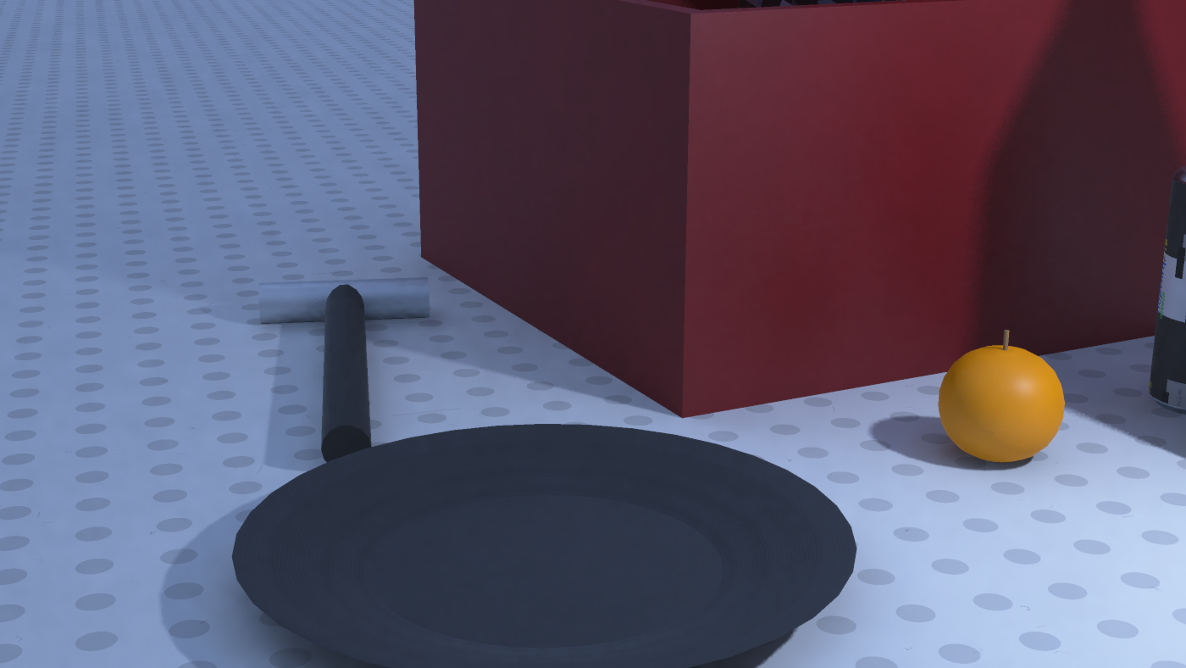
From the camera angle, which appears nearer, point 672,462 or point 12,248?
point 672,462

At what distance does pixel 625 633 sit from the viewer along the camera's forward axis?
2.088 feet

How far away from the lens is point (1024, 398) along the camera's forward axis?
31.26 inches

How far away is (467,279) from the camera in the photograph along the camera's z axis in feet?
3.766

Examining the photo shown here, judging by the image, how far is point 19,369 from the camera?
3.163 feet

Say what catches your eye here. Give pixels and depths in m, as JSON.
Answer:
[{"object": "plate", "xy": [544, 550], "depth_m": 0.711}]

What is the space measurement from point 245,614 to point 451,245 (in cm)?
53.9

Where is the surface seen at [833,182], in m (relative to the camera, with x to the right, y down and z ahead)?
(0.133, -0.084, 0.891)

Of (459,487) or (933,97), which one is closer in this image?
(459,487)

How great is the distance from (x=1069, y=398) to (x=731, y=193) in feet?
0.774

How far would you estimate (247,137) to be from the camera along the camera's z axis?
5.637ft

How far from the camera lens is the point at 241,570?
0.653 meters

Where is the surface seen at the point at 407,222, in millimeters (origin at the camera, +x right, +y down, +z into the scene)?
(-154, -93, 1339)

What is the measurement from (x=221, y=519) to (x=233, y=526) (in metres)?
0.011

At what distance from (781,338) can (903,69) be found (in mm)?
164

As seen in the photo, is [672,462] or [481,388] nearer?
[672,462]

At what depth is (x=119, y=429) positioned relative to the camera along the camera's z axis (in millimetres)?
866

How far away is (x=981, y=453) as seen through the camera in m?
0.811
